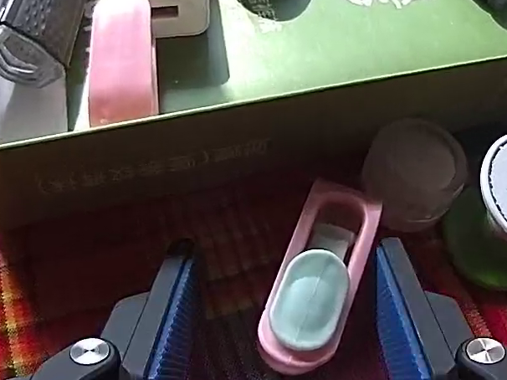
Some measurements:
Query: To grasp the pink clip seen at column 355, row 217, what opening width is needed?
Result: 19 millimeters.
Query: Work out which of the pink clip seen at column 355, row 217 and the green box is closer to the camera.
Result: The pink clip.
